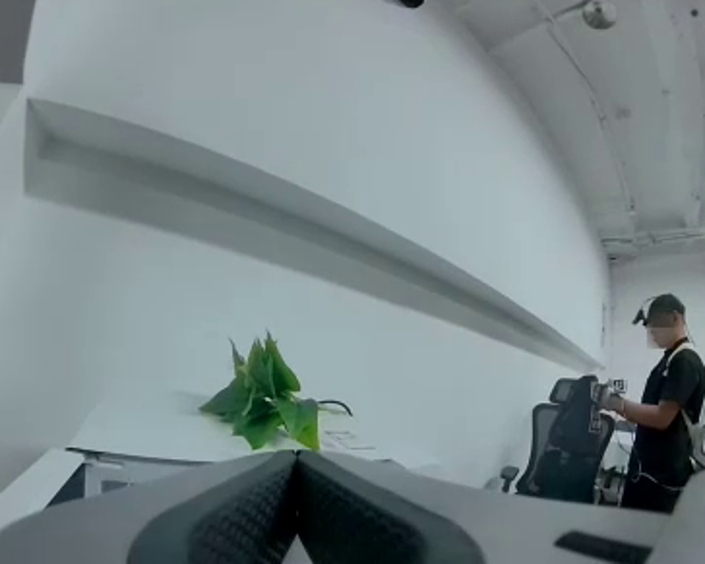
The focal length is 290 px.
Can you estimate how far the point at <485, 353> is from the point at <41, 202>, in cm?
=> 185.1 cm
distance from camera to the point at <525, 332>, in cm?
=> 183.7 cm
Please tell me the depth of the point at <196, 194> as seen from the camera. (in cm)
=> 67.8 cm
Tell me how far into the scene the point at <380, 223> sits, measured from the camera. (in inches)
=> 32.6 in
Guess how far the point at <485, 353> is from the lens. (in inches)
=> 59.0 in
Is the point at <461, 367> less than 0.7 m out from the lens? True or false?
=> False
